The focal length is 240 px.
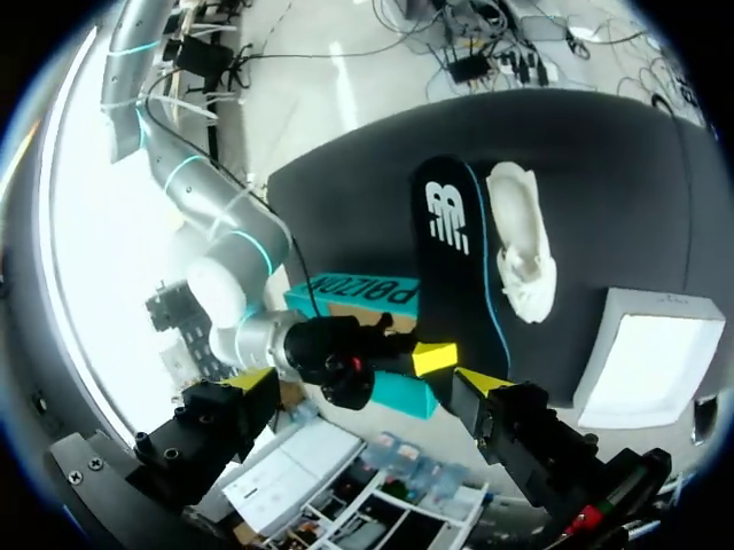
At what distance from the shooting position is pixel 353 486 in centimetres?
201.6

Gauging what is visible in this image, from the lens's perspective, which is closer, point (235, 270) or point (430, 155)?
point (235, 270)

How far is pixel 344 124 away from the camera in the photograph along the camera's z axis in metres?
1.333

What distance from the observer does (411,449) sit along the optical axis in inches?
80.08

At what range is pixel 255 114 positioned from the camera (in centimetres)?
176.7

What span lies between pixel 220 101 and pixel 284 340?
11.553ft

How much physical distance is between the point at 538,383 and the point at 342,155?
74.1 centimetres

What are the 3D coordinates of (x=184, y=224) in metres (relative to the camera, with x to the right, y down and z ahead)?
(-2.120, -0.661, 2.162)

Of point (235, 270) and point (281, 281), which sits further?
point (281, 281)

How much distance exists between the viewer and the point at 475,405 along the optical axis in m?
0.073

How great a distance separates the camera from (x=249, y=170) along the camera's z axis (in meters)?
2.087

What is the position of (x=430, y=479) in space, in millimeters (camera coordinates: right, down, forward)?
(629, 1972, 1743)

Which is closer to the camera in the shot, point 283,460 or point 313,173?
point 313,173

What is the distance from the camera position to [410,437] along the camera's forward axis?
2.055 m

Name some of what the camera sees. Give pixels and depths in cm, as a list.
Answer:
- insole [453,252]: 17.6 cm

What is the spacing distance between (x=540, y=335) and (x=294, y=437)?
3.349 m

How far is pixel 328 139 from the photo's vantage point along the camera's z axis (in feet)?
4.770

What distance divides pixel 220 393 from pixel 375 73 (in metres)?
1.624
